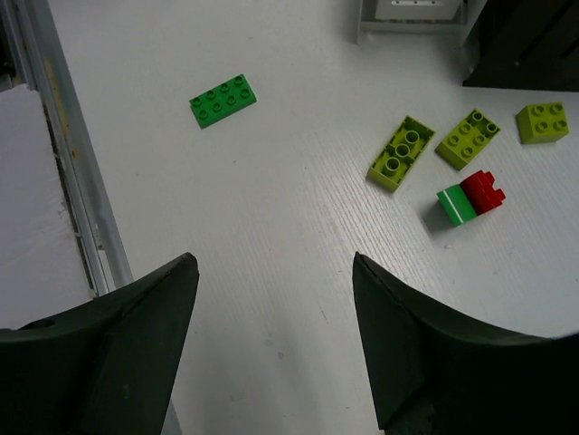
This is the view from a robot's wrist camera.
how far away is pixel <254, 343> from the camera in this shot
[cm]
32.3 centimetres
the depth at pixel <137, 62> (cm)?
39.6 centimetres
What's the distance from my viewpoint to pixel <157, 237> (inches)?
13.8 inches
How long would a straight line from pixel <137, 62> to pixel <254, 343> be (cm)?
33.0 centimetres
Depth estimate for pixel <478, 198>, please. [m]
0.286 metres
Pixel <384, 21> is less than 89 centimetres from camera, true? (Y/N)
Y
